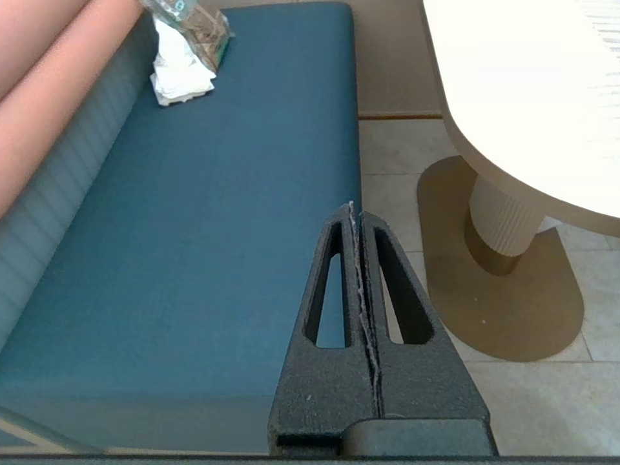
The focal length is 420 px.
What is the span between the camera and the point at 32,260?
0.61 m

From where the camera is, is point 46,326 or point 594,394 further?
point 594,394

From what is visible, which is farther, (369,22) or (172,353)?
(369,22)

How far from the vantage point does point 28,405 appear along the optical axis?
538 millimetres

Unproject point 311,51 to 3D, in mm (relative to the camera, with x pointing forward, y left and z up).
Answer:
(997, -4, 423)

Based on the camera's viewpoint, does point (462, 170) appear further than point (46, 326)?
Yes

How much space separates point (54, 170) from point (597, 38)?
763 mm

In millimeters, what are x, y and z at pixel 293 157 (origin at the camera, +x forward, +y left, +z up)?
(756, 29, 134)

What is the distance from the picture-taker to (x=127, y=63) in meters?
0.88

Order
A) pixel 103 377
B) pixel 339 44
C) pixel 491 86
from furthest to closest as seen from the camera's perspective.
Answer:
pixel 339 44 > pixel 103 377 > pixel 491 86

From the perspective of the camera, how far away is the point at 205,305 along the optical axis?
1.866 feet

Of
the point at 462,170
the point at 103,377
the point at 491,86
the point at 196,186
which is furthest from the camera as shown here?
the point at 462,170

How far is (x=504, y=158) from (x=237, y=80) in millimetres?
733

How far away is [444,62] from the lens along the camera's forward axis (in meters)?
0.44

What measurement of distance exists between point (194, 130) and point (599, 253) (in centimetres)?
104.4

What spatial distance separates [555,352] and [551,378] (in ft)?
0.18

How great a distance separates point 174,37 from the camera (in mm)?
923

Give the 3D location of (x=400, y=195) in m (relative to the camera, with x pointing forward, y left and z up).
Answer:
(1.222, -0.259, 0.107)

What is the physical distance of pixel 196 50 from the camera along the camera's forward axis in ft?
3.13

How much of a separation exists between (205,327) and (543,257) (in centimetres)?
89.1

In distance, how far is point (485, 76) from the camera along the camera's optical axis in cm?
41.8

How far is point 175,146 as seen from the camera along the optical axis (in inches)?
31.62

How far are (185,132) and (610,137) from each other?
697mm
